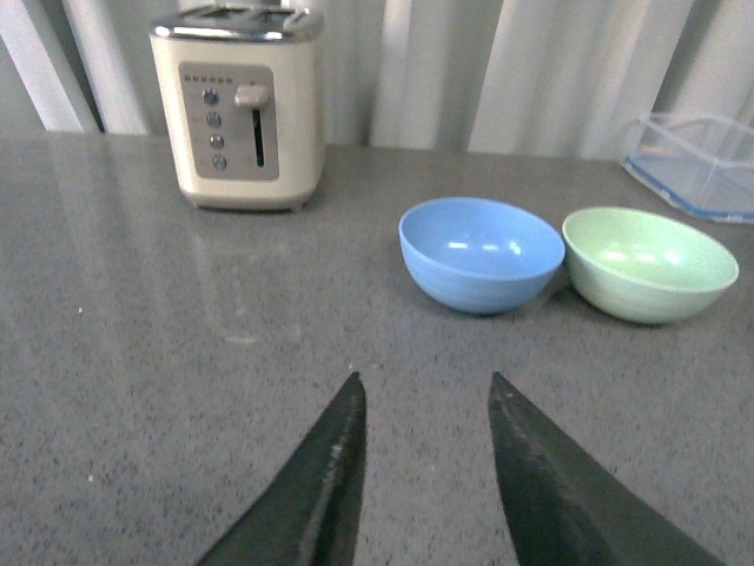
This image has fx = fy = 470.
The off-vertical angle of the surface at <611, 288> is 19°.
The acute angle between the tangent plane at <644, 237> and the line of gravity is 28°.
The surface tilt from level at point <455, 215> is 73°.
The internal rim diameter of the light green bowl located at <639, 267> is 12.7 cm.
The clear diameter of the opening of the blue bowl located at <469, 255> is 12.8 cm.
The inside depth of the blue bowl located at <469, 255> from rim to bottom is 4.4 cm.
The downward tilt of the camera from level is 33°.
